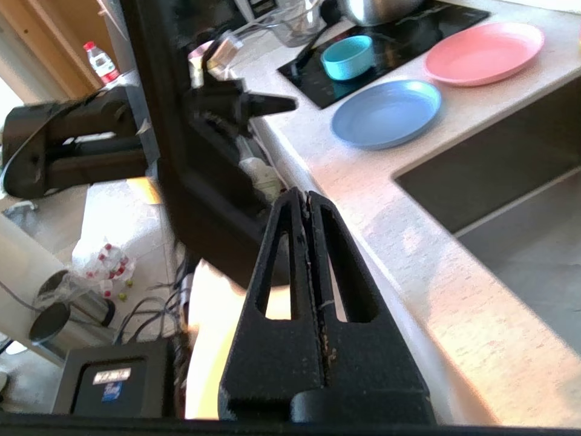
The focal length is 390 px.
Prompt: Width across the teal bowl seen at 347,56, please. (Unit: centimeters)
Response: 11.1 cm

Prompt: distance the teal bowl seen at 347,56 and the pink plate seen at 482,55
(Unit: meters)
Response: 0.286 m

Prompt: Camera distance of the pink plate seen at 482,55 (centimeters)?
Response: 76.7 cm

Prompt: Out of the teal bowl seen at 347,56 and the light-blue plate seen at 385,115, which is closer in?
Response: the light-blue plate

